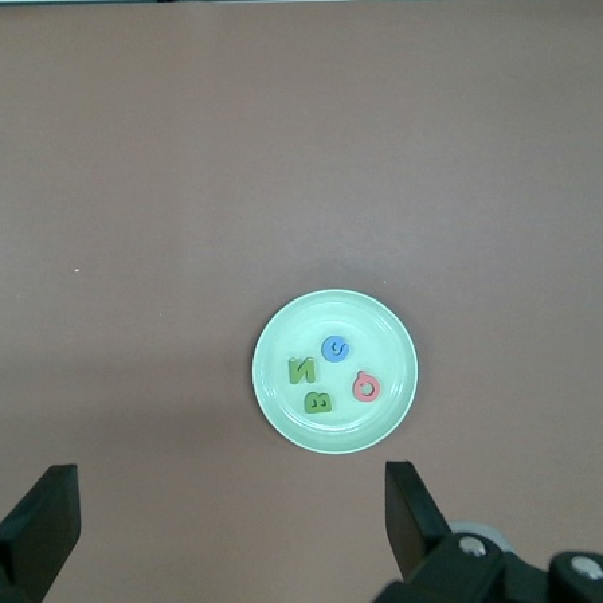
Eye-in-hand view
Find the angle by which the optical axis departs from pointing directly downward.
3°
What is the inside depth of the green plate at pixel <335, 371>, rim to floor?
1.8 cm
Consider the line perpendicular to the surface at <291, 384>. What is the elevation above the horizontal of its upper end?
88°
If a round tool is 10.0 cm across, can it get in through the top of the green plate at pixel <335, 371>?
Yes
